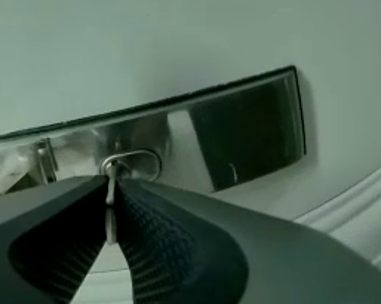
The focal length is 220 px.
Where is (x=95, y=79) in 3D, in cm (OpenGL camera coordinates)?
(-5.9, 4.4, -12.7)

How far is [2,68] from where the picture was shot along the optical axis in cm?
10.7

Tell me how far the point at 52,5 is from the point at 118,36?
50 mm

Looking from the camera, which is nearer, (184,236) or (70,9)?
(184,236)

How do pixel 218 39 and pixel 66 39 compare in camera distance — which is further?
pixel 218 39

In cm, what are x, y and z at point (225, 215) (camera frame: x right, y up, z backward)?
(1.3, -2.3, -9.0)

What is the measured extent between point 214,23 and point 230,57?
2.6cm

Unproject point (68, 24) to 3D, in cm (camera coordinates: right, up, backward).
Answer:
(-7.4, 7.8, -11.0)

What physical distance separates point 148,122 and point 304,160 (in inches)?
5.37

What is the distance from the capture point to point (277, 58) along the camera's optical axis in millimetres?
162

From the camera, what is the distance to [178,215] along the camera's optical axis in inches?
3.39

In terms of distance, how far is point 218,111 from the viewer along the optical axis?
0.154 meters

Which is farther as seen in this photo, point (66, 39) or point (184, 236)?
point (66, 39)

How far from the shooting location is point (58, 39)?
0.366ft

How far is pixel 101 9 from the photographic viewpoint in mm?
112

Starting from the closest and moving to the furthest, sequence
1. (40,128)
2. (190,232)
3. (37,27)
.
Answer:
(190,232) → (37,27) → (40,128)

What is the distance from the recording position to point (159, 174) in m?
0.162

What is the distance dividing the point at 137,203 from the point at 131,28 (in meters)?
0.102

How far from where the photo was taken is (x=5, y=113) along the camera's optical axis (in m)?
0.119

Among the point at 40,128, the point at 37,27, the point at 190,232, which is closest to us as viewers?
the point at 190,232

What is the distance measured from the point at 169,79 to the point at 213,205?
3.27 inches

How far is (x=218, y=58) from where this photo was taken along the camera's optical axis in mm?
148

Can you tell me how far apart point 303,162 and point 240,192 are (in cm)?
5.9
